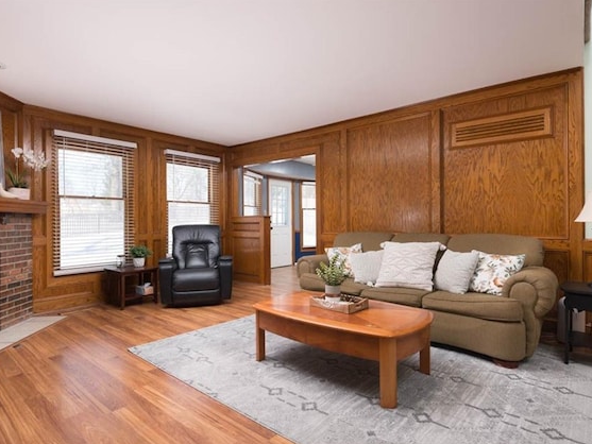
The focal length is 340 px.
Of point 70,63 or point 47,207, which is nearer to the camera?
point 70,63

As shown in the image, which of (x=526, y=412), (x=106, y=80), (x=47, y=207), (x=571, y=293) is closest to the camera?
(x=526, y=412)

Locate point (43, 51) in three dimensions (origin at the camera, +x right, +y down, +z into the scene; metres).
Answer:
(-2.01, -1.35, 2.64)

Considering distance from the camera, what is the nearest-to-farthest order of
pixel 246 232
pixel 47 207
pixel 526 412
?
pixel 526 412
pixel 47 207
pixel 246 232

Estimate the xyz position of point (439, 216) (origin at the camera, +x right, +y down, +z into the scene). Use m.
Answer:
(1.64, -0.07, 4.04)

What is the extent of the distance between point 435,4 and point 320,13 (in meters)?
0.72

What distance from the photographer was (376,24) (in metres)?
2.42

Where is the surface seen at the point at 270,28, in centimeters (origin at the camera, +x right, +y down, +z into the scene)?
(-18, -136, 241)

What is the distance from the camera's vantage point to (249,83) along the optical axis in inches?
133

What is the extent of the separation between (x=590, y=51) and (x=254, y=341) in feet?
12.9

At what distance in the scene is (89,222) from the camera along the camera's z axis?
14.5ft

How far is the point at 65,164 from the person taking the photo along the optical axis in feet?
13.7

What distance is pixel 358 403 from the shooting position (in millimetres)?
2075

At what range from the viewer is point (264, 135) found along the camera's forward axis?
5.49 meters

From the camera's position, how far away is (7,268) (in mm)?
3458

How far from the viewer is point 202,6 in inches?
84.4

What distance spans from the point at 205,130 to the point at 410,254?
3445 millimetres

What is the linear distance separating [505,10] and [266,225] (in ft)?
13.4

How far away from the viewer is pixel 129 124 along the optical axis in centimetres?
474

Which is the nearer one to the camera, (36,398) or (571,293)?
(36,398)

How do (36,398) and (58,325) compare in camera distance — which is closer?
(36,398)

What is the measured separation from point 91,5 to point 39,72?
1.41 metres

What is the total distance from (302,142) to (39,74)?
332 cm
